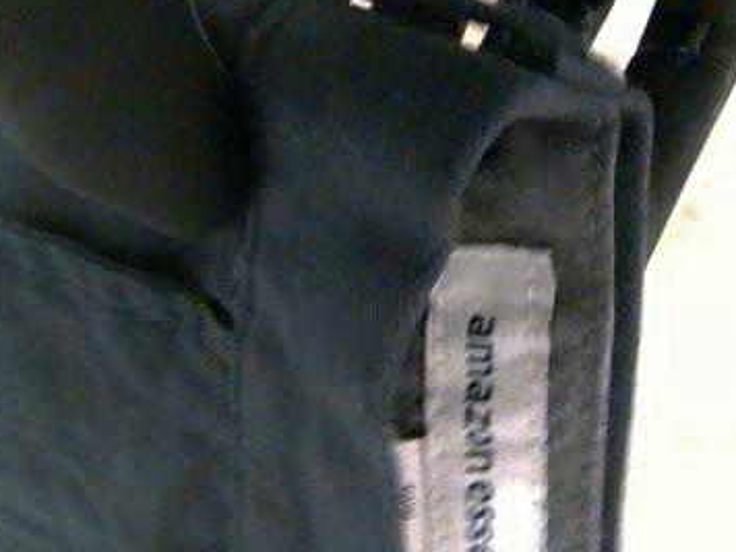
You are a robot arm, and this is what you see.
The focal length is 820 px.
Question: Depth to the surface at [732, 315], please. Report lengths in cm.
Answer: 63.0cm.

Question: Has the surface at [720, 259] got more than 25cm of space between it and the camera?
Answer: Yes.

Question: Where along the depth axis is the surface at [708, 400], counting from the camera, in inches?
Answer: 24.9in.

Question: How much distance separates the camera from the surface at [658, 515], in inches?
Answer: 25.2in.

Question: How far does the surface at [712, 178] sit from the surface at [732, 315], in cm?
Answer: 10.6cm.

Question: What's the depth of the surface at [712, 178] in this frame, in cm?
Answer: 63.8cm.

